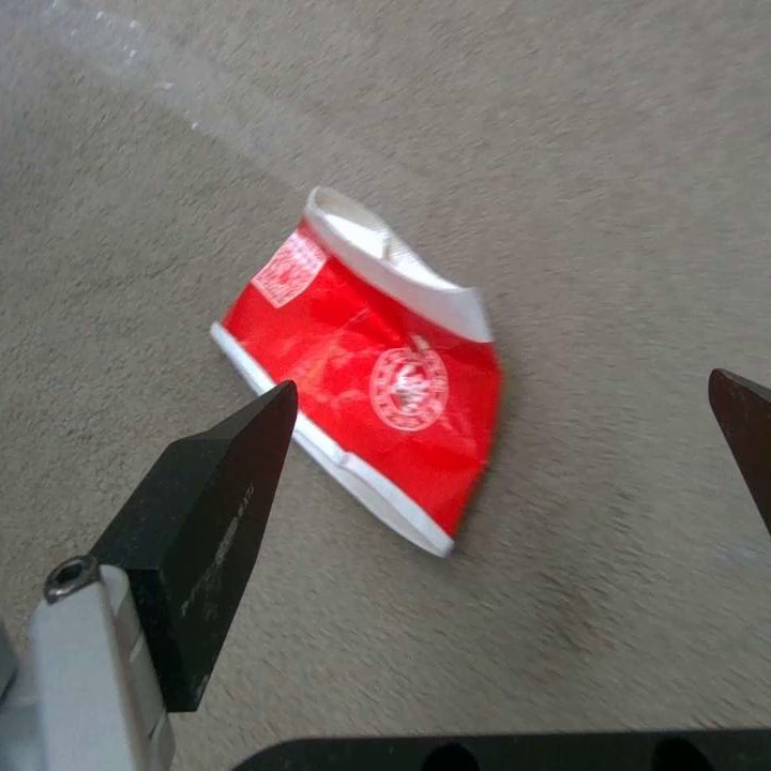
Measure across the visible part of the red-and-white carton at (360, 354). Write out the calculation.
Actual size ≈ 15.7 cm
Endpoints: (256, 274), (490, 453)
Apparent size = √((490 − 256)² + (453 − 274)²) = 295 px
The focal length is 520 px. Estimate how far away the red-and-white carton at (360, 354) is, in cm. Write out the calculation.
Distance from the camera = focal length × actual size / apparent size = 520 × 15.7 / 295 = 27.7 cm
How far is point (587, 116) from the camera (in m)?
0.369
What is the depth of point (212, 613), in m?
0.091
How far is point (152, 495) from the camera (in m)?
0.088
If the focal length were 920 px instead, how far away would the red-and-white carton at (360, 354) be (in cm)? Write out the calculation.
Distance from the camera = focal length × actual size / apparent size = 920 × 15.7 / 295 = 49.0 cm
